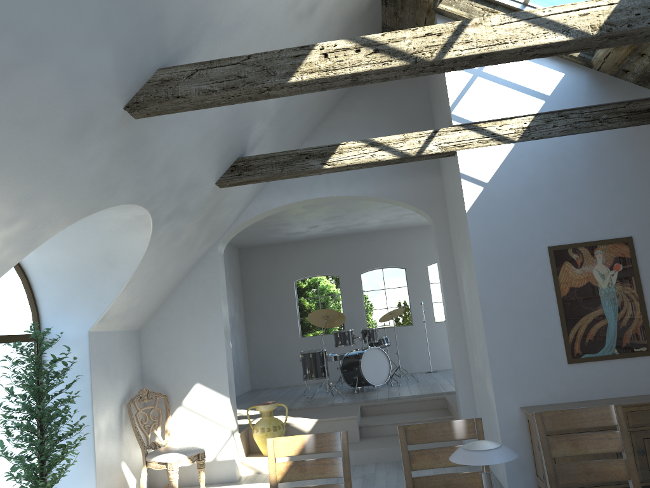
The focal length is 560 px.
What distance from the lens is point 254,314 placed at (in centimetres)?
1179

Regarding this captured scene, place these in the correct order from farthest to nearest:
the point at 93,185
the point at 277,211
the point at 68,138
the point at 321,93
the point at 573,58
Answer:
the point at 277,211 > the point at 321,93 > the point at 573,58 > the point at 93,185 > the point at 68,138

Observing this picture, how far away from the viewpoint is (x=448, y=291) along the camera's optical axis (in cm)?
639

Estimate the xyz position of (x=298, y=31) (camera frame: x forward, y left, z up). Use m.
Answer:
(4.75, 0.22, 1.79)

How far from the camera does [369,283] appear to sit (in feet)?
38.5

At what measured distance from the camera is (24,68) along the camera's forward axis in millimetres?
2751

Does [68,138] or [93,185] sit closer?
[68,138]

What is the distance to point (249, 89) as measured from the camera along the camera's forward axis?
11.5 feet

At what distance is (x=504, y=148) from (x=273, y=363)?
25.3 feet

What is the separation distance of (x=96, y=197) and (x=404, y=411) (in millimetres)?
5385

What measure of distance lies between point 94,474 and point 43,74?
13.1ft

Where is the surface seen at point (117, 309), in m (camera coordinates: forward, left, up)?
(5.74, 2.11, -0.67)

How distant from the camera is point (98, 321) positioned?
5565 mm

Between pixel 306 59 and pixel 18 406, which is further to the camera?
pixel 18 406

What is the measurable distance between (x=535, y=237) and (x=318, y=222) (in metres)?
5.28

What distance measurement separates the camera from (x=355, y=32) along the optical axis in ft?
18.8

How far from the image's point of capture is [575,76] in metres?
5.28

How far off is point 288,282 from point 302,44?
7.34 m

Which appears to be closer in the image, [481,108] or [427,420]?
[481,108]

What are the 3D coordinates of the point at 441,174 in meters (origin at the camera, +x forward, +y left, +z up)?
(6.57, -1.36, 0.81)

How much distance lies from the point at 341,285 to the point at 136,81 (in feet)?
28.0

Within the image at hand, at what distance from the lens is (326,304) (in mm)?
11769

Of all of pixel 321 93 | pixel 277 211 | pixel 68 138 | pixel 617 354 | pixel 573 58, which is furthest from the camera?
pixel 277 211
